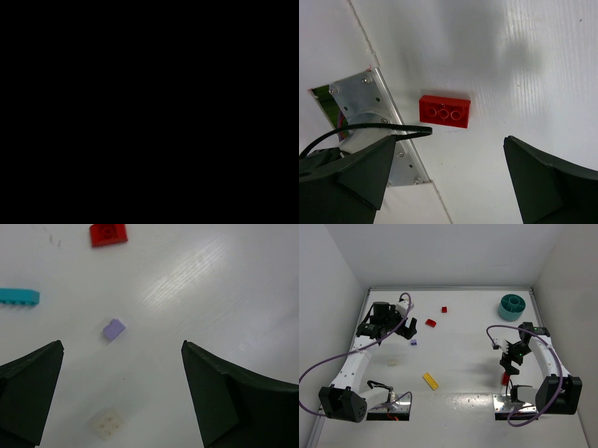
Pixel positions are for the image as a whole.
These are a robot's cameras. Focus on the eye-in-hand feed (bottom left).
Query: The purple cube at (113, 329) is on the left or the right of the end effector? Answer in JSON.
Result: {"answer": "left"}
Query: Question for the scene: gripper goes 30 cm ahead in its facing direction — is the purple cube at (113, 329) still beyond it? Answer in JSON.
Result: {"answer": false}
